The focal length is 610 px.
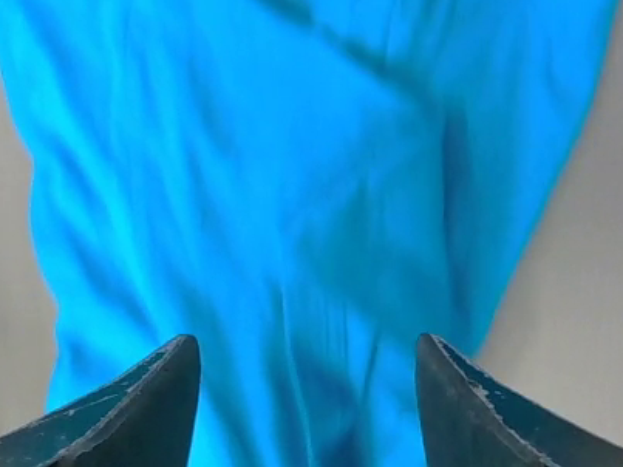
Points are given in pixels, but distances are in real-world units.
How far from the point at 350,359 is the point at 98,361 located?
0.115m

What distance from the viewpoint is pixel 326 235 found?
0.216 meters

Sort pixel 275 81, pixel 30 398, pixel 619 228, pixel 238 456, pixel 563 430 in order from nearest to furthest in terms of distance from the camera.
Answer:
pixel 563 430 < pixel 619 228 < pixel 275 81 < pixel 238 456 < pixel 30 398

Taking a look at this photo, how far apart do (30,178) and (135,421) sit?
0.209 meters

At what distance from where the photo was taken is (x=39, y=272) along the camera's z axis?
0.916 ft

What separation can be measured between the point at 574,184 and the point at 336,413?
0.116 meters

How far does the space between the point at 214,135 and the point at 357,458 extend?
13.2cm

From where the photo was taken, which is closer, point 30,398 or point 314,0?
point 314,0

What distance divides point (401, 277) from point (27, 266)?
17.8cm

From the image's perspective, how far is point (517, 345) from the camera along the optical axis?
8.25 inches

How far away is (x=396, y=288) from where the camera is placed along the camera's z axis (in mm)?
212

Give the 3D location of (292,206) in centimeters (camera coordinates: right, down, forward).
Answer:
(-0.7, -0.9, 21.9)

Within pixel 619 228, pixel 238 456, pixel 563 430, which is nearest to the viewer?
pixel 563 430

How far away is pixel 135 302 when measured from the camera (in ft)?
0.813

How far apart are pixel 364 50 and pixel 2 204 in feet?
0.598

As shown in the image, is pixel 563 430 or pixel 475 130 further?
pixel 475 130

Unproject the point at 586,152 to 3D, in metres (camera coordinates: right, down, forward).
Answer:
(0.087, -0.026, 0.192)

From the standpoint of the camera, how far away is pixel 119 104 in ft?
0.777

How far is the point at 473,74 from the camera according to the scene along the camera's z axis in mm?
194

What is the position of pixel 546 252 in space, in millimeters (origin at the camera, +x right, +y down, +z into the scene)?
(79, 7, 201)

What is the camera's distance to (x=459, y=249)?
0.204m

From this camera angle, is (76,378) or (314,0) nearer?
(314,0)

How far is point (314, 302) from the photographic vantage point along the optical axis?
220 millimetres
